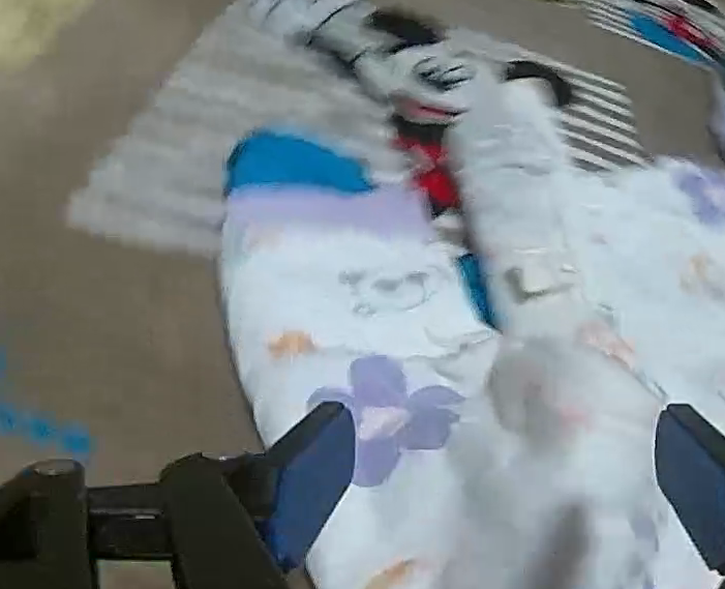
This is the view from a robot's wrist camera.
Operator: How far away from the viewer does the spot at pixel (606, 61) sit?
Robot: 61.8 cm
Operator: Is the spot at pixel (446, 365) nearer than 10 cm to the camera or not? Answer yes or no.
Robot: No
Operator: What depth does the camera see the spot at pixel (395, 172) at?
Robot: 39.6 cm
